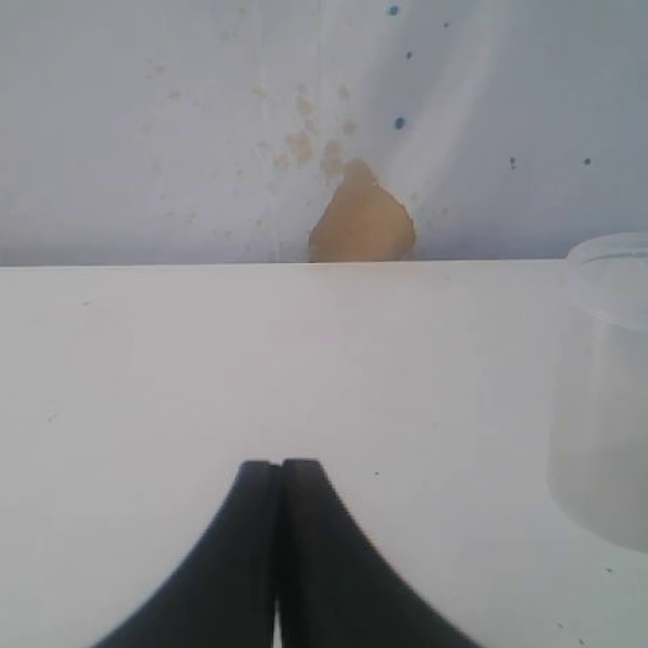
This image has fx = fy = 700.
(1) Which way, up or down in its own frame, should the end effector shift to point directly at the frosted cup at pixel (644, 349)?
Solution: Down
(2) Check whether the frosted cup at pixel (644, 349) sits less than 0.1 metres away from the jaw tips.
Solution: No
